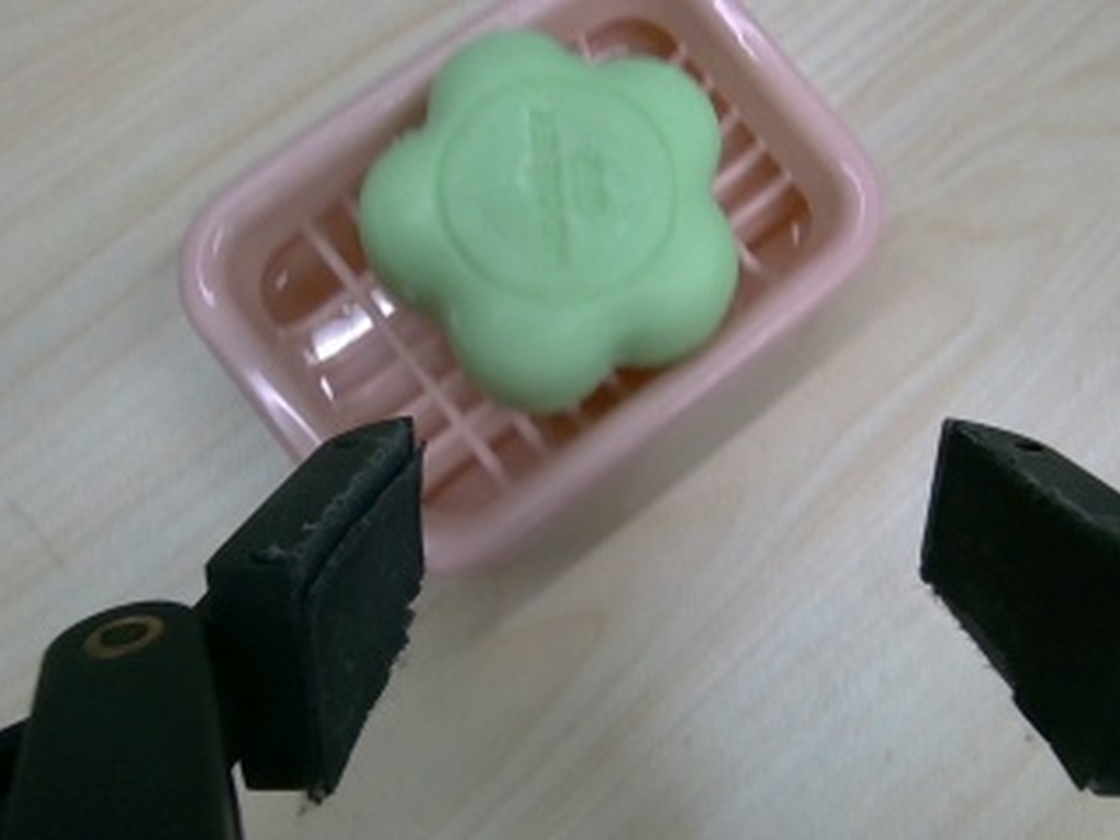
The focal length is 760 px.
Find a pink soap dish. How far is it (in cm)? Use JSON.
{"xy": [337, 362], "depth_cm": 15.1}
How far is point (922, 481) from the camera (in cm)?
17.6
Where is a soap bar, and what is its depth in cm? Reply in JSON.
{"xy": [551, 236], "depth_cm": 12.1}
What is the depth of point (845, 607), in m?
0.170
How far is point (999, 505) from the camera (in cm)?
8.4
